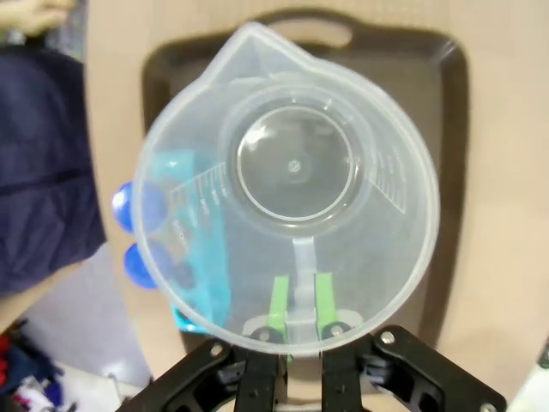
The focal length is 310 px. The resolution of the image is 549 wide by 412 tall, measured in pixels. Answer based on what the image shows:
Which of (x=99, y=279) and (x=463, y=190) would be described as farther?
(x=99, y=279)

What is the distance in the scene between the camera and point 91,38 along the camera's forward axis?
0.854ft

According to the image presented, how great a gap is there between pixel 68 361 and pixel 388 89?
270.8cm

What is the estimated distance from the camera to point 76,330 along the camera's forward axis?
5.550ft

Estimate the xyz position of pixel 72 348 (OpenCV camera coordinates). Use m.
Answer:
(-1.502, 1.014, 1.782)

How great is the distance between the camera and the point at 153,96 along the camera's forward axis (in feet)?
0.829

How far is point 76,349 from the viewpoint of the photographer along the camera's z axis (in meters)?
1.773

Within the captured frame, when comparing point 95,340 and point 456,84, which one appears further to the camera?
point 95,340

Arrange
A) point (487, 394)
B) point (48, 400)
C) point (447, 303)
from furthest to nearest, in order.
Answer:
point (48, 400), point (447, 303), point (487, 394)

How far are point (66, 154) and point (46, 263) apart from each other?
0.495 ft

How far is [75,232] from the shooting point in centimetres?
37.6

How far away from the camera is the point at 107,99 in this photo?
0.920 ft

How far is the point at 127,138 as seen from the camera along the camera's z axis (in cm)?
29.1

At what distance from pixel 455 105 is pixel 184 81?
245mm

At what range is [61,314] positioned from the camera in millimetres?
1675

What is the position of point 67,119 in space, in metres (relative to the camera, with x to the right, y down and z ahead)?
(-0.274, -0.119, 0.331)

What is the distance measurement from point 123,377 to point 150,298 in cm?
198.5

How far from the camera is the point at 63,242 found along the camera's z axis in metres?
0.357

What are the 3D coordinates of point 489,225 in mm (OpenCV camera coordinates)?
(222, 15, 273)

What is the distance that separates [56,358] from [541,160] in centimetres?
294.7

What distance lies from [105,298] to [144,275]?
1.665m

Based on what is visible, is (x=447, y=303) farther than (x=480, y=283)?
No

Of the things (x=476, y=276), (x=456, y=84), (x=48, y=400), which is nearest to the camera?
(x=456, y=84)
